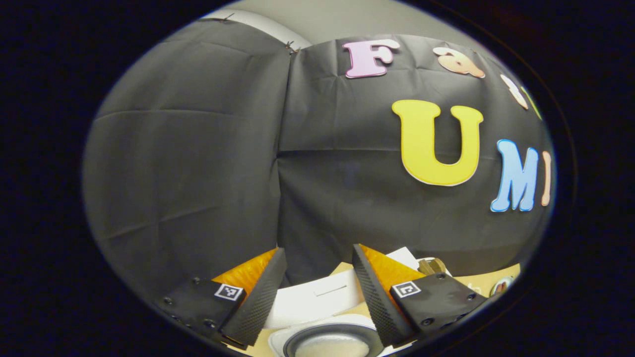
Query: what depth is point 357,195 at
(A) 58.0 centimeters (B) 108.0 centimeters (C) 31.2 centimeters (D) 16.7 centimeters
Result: (A) 58.0 centimeters
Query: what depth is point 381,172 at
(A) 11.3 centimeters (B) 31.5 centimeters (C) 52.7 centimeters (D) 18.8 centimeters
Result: (C) 52.7 centimeters
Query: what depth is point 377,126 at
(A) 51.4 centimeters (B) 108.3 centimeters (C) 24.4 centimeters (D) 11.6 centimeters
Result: (A) 51.4 centimeters
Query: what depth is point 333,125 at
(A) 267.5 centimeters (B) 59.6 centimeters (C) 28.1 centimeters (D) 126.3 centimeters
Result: (B) 59.6 centimeters
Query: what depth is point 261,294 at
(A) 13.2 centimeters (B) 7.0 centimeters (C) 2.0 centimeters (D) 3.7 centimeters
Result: (B) 7.0 centimeters
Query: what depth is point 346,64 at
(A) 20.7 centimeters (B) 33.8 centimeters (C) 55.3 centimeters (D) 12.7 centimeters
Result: (C) 55.3 centimeters
